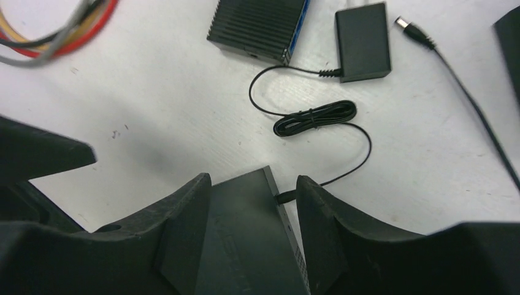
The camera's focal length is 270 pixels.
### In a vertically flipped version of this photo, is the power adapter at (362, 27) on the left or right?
right

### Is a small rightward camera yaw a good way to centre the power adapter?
yes

